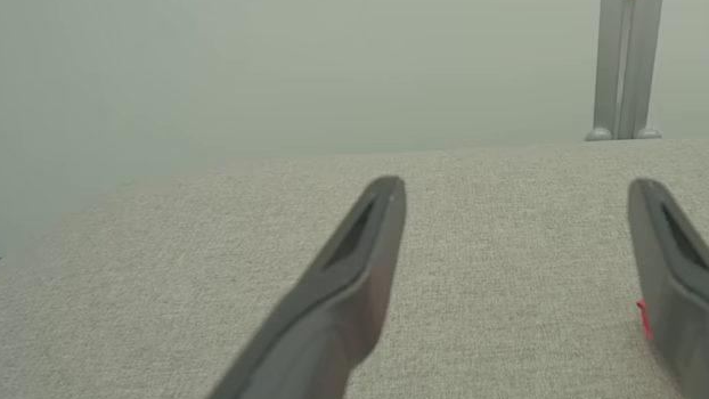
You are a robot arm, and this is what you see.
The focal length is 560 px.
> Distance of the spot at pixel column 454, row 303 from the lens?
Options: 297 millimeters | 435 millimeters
297 millimeters
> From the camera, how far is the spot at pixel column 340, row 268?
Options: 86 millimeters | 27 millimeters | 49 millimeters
86 millimeters
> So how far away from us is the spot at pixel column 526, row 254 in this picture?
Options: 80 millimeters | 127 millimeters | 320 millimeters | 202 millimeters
320 millimeters
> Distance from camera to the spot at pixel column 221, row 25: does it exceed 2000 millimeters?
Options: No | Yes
No
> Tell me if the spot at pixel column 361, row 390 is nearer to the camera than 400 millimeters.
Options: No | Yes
Yes
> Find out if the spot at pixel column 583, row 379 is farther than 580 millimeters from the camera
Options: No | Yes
No
